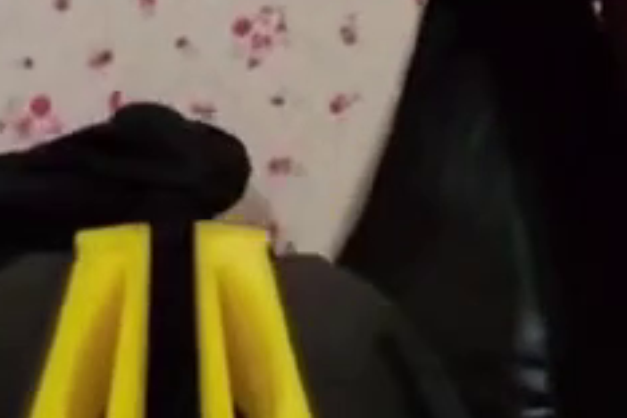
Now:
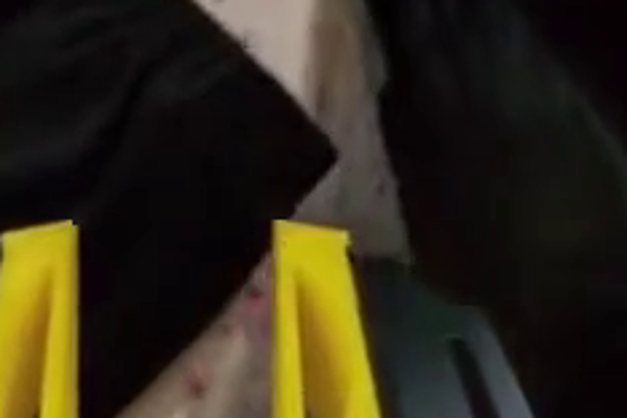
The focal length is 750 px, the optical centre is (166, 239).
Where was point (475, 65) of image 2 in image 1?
[427, 134]
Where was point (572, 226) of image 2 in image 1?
[457, 321]
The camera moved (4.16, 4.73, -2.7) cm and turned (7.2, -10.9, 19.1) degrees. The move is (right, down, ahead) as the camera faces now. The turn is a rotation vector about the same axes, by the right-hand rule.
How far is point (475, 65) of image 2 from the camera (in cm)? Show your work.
Match in image 1: (427, 134)
Lens distortion: too large to triangulate
Estimated depth ≈ 62.2 cm
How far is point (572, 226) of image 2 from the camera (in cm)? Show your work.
Match in image 1: (457, 321)
Lens distortion: too large to triangulate
Estimated depth ≈ 56.8 cm
